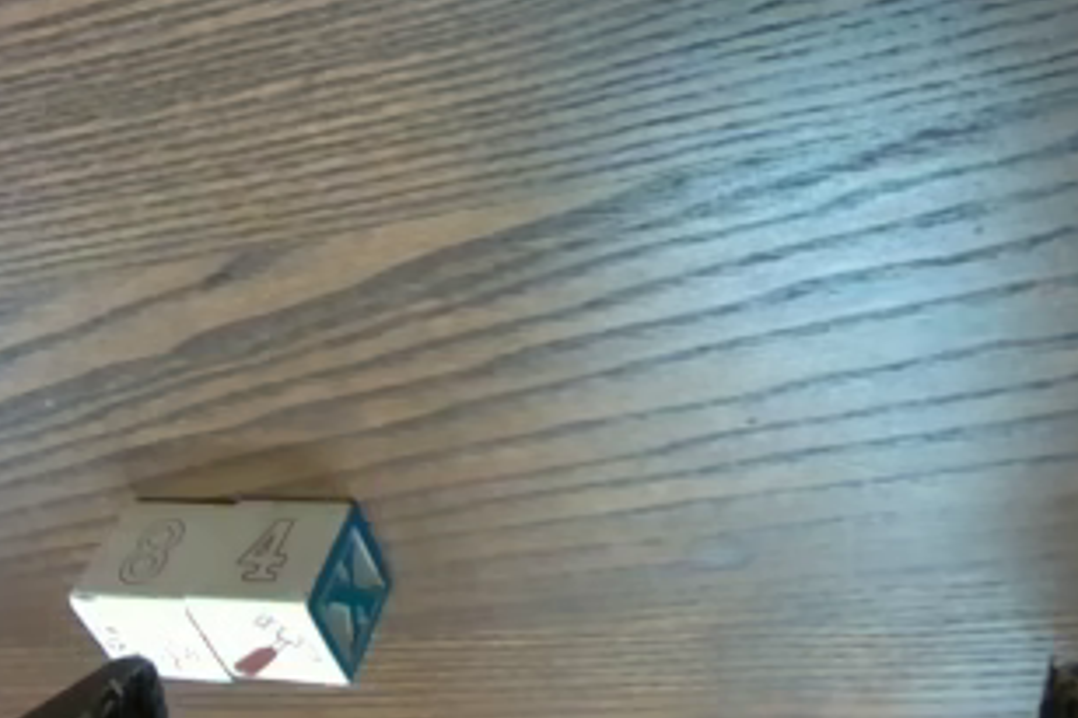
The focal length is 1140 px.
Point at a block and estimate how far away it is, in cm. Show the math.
Position in the image: (229, 590)
Edges: (71, 593), (386, 593)
Size in pixels = 386 - 71 = 315 px
Physical size ≈ 7.0 cm
Distance = focal length * physical size / size in pixels = 1140 * 7.0 / 315 = 25.3 cm
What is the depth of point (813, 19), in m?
0.163
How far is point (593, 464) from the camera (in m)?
0.234
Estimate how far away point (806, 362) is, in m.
0.204
